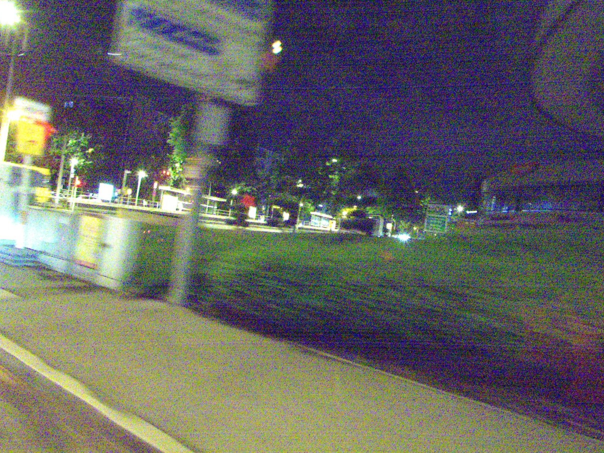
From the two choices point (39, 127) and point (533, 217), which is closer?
point (39, 127)

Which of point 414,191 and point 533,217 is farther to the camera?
point 414,191

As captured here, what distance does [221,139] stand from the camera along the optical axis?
5.79m

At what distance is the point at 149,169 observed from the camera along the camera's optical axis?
2394 inches

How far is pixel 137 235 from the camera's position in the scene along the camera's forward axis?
6351 millimetres

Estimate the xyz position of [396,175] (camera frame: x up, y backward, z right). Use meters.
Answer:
(8.44, -64.90, 16.30)

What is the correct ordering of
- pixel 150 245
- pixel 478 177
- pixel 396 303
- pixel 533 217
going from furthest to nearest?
1. pixel 478 177
2. pixel 533 217
3. pixel 150 245
4. pixel 396 303

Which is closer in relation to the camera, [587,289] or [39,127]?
[587,289]

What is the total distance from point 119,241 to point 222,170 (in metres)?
25.4

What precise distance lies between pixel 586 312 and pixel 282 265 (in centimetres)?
345

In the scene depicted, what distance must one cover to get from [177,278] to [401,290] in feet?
14.3

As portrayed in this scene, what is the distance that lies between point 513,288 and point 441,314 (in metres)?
0.96

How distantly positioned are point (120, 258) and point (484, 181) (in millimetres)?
59614

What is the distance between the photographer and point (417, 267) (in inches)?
182

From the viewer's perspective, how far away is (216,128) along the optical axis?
18.8 feet

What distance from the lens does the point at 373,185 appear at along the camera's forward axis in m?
12.4

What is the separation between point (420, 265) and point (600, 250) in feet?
12.2

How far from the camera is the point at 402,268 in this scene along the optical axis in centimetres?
465

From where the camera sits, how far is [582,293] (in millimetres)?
4120

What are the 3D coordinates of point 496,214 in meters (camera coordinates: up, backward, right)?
(1.53, -50.37, 26.20)

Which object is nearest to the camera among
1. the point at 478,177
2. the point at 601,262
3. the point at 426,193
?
the point at 601,262

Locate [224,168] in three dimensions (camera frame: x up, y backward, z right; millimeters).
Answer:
(4615, -30734, -6352)

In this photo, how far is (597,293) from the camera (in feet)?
13.5
